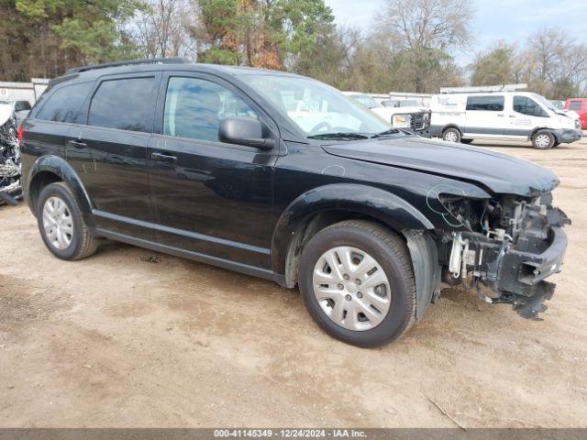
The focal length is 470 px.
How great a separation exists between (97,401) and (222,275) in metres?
1.89

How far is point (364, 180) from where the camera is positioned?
292cm

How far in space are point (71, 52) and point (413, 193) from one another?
29.4 metres

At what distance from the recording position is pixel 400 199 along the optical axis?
9.18 ft

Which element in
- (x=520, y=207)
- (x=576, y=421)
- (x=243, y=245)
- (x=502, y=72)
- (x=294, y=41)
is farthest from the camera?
(x=502, y=72)

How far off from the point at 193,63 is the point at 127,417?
2.65 meters

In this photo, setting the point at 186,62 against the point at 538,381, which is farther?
the point at 186,62

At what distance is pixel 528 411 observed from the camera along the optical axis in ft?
8.29

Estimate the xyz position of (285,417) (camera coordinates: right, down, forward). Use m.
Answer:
(-0.04, 1.03, 2.46)

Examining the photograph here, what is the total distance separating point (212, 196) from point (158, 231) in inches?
28.2

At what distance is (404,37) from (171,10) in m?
25.7

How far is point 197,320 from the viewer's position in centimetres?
347

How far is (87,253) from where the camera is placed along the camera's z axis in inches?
184

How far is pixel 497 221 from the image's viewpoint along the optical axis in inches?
116

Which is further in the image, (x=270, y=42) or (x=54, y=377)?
(x=270, y=42)

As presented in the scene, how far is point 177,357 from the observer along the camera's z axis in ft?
9.80

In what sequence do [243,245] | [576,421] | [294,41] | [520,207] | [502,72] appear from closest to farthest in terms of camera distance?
[576,421]
[520,207]
[243,245]
[294,41]
[502,72]

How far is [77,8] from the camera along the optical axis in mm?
25359

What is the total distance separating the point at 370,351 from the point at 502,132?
15662 mm

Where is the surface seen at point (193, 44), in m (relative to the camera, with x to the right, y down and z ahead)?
(-6.63, -11.60, 31.16)

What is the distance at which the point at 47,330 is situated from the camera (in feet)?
10.9

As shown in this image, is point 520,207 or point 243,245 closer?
point 520,207

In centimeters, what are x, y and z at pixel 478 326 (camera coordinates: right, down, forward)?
(134, 78, 342)
